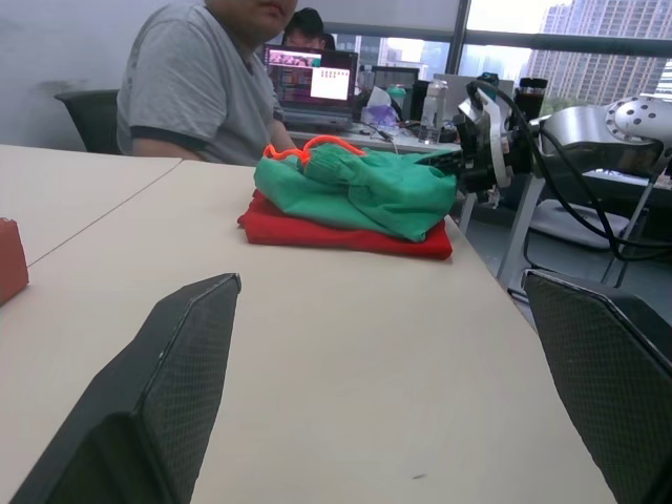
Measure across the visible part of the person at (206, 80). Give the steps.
Actual size ≈ 31.5 cm
Edges: (122, 77), (270, 83)
Apparent size = √((270 - 122)² + (83 - 77)²) = 148 px
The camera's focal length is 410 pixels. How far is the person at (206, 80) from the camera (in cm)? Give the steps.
Distance = focal length × actual size / apparent size = 410 × 31.5 / 148 = 87.3 cm
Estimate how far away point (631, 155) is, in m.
0.383
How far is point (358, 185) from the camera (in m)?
0.417
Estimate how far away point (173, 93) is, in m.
0.775
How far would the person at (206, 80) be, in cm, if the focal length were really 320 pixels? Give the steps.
Distance = focal length × actual size / apparent size = 320 × 31.5 / 148 = 68.1 cm
